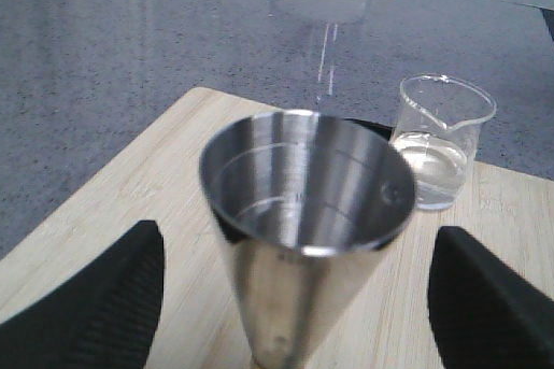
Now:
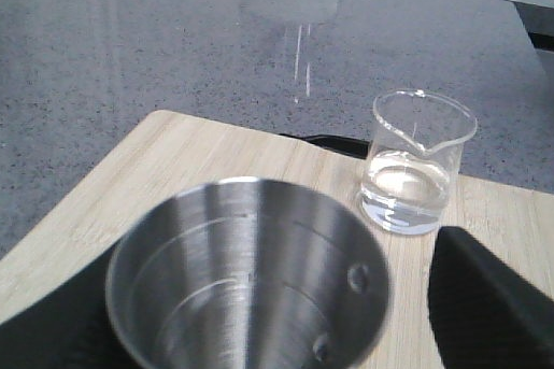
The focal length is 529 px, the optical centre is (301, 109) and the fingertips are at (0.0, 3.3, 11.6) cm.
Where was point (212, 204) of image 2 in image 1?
[276, 130]
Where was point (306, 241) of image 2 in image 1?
[345, 167]
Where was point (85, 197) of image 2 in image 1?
[133, 157]
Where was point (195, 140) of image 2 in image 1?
[231, 115]
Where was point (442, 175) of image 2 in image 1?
[460, 158]
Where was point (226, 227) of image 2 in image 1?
[283, 151]
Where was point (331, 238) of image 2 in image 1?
[366, 163]
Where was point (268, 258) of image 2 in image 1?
[313, 182]
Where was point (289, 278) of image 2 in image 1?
[330, 199]
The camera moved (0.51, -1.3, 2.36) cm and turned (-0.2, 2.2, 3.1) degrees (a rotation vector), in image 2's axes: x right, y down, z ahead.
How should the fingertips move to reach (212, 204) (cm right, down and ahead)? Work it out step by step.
In image 1: (276, 130)
Lens distortion: small
With the camera's turn undone = (276, 130) rotated by (0.2, -2.2, -3.1) degrees = (257, 130)
Shift in y = 130 - 204 = -74 px
Pixels from centre = 130 - 109 = 21 px
Depth = (focal length × move down - pixels from centre × move ahead) / shift = (529 × (-1.3) - 21 × 2.36) / (-74) = (-687.7 - 49.56) / (-74) = -737.26 / (-74) = 10.0 cm
Right of the camera = (x - centre x) × depth / focal length = (212 - 301) × 10.0 / 529 = -1.7 cm
Down from the camera = (y - centre y) × depth / focal length = (204 - 109) × 10.0 / 529 = 1.8 cm
From the fingertips = (right, down, depth) - fingertips = (-1.7, 1.8, 10.0) - (0.0, 3.3, 11.6) = (-1.7, -1.5, -1.6) cm
Would closing now pinch that exact spot? no
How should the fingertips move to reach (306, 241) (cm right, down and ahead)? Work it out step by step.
In image 1: (345, 167)
Lens distortion: small
With the camera's turn undone = (345, 167) rotated by (0.2, -2.2, -3.1) degrees = (328, 163)
Shift in y = 163 - 241 = -78 px
Pixels from centre = 163 - 109 = 54 px
Depth = (focal length × move down - pixels from centre × move ahead) / shift = (529 × (-1.3) - 54 × 2.36) / (-78) = (-687.7 - 127.44) / (-78) = -815.14 / (-78) = 10.5 cm
Right of the camera = (x - centre x) × depth / focal length = (306 - 301) × 10.5 / 529 = 0.1 cm
Down from the camera = (y - centre y) × depth / focal length = (241 - 109) × 10.5 / 529 = 2.6 cm
From the fingertips = (right, down, depth) - fingertips = (0.1, 2.6, 10.5) - (0.0, 3.3, 11.6) = (0.1, -0.7, -1.1) cm
Would closing now pinch that exact spot? maybe
